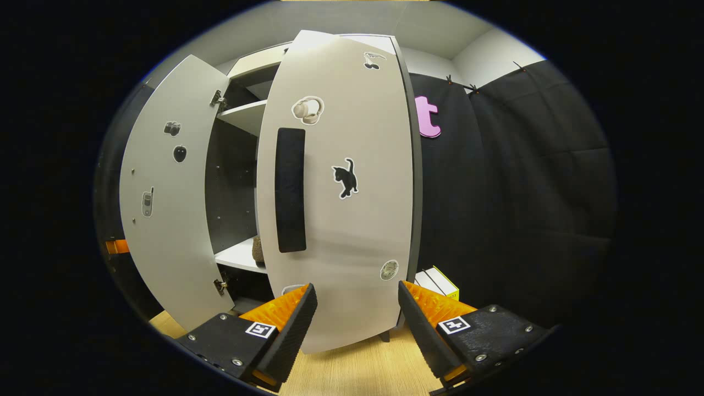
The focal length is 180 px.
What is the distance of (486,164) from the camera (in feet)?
2.438

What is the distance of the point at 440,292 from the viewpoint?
33.7 centimetres

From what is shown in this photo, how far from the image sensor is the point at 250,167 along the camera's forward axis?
23.75 inches

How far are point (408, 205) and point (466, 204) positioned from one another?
644mm

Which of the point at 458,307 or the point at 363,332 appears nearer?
the point at 458,307

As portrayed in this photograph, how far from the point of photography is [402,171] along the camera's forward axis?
304 mm

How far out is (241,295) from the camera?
1.430 ft

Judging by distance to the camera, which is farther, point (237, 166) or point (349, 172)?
point (237, 166)

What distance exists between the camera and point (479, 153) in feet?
2.454

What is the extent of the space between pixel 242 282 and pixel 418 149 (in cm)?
69.8

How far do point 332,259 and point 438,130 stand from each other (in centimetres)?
85.3

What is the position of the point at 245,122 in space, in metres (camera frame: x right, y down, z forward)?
(-0.360, -0.304, 0.449)

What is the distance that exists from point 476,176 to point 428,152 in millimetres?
310

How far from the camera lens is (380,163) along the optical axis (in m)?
0.290

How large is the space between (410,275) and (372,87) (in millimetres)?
440

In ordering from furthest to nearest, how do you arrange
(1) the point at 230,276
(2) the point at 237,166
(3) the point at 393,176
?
(2) the point at 237,166 > (1) the point at 230,276 > (3) the point at 393,176

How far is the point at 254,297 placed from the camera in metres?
0.448

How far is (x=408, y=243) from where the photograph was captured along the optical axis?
0.318m

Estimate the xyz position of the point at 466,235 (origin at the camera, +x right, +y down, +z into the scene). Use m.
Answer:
(0.580, 0.194, 0.752)

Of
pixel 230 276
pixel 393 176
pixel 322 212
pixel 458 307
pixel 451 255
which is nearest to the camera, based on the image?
pixel 458 307

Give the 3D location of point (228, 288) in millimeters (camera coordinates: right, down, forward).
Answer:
(-389, 306, 379)

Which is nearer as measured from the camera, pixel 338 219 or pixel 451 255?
pixel 338 219

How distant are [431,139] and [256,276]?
3.494 ft
